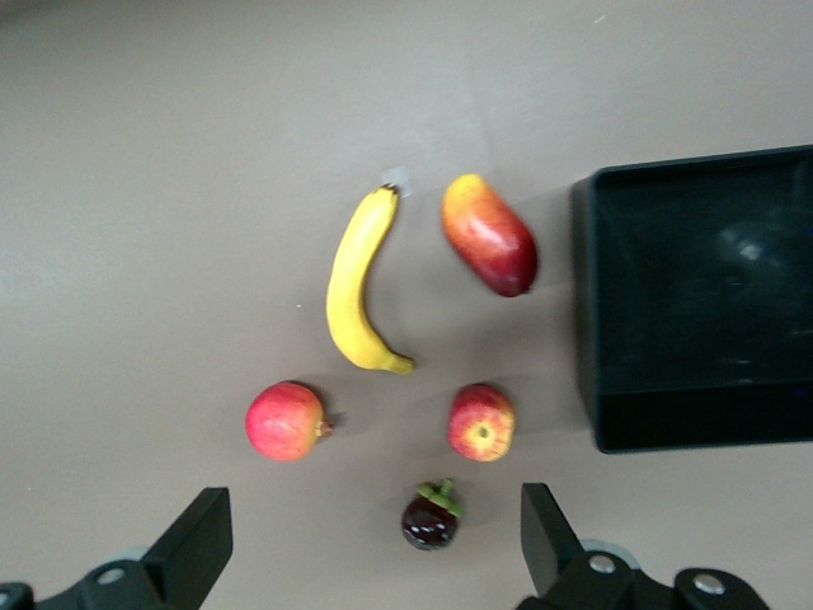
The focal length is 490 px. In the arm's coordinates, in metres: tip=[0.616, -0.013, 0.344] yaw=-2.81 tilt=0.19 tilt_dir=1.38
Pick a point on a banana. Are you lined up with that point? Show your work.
Banana: at (355, 286)
Where the gripper would land: (431, 286)
Gap right in the picture ≈ -0.071 m
Gap up in the picture ≈ 0.008 m
Picture right, in the arm's axes = (cos(yaw), sin(yaw)) = (cos(-2.81), sin(-2.81)) = (-0.946, -0.326)
Picture up, in the arm's axes = (-sin(yaw), cos(yaw)) = (0.326, -0.946)
Move = gap right · picture right + gap up · picture up = -0.071 · (-0.946, -0.326) + 0.008 · (0.326, -0.946) = (0.070, 0.016) m
Target = tip + move = (0.616, -0.013) + (0.070, 0.016) = (0.686, 0.003) m
Distance to move = √(0.070² + 0.016²) = 0.072 m
Lined up (within 0.02 m)? 0.072 ≥ 0.02, so no
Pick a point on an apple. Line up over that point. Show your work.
Apple: at (482, 423)
Where the gripper would land: (431, 286)
Gap right in the picture ≈ 0.049 m
Gap up in the picture ≈ -0.123 m
Picture right, in the arm's axes = (cos(yaw), sin(yaw)) = (cos(-2.81), sin(-2.81)) = (-0.946, -0.326)
Picture up, in the arm's axes = (-sin(yaw), cos(yaw)) = (0.326, -0.946)
Move = gap right · picture right + gap up · picture up = 0.049 · (-0.946, -0.326) + (-0.123) · (0.326, -0.946) = (-0.086, 0.100) m
Target = tip + move = (0.616, -0.013) + (-0.086, 0.100) = (0.530, 0.087) m
Distance to move = √((-0.086)² + 0.100²) = 0.132 m
Already lined up (within 0.02 m)? 0.132 ≥ 0.02, so no
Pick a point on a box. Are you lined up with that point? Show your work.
Box: at (699, 299)
Where the gripper would land: (431, 286)
Gap right in the picture ≈ 0.265 m
Gap up in the picture ≈ -0.015 m
Picture right, in the arm's axes = (cos(yaw), sin(yaw)) = (cos(-2.81), sin(-2.81)) = (-0.946, -0.326)
Picture up, in the arm's axes = (-sin(yaw), cos(yaw)) = (0.326, -0.946)
Move = gap right · picture right + gap up · picture up = 0.265 · (-0.946, -0.326) + (-0.015) · (0.326, -0.946) = (-0.256, -0.072) m
Target = tip + move = (0.616, -0.013) + (-0.256, -0.072) = (0.360, -0.085) m
Distance to move = √((-0.256)² + (-0.072)²) = 0.266 m
Lined up (within 0.02 m)? 0.266 ≥ 0.02, so no
